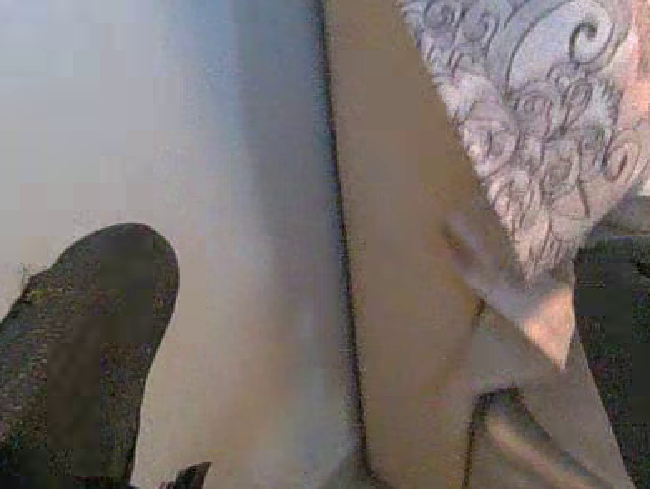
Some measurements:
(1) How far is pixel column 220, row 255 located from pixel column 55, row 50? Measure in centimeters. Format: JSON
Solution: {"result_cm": 19.0}
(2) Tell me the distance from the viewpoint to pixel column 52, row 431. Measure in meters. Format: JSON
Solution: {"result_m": 0.065}
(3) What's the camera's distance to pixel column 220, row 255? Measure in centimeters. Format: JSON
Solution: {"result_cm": 46.4}
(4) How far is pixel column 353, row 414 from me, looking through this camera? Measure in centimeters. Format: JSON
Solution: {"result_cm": 77.5}
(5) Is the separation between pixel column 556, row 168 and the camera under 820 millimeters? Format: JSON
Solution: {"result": true}
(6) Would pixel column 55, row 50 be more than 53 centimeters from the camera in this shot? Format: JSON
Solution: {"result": false}
